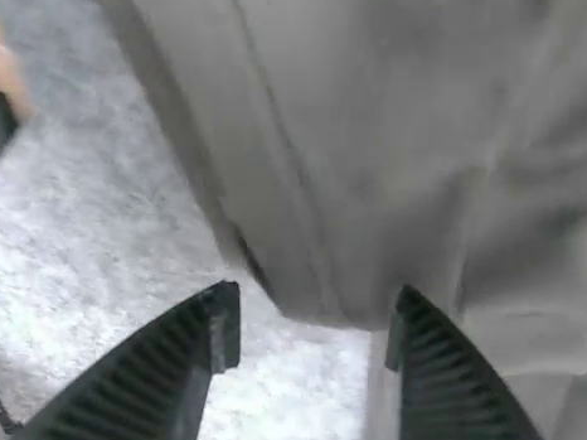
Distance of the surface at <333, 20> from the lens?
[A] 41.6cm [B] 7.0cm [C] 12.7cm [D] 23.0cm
C
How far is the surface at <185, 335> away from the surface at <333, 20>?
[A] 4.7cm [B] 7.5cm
B
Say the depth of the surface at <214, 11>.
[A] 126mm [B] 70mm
A
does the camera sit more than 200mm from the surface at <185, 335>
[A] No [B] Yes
A
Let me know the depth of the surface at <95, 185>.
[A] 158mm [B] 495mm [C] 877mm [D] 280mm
A
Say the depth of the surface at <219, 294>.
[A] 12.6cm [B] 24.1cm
A
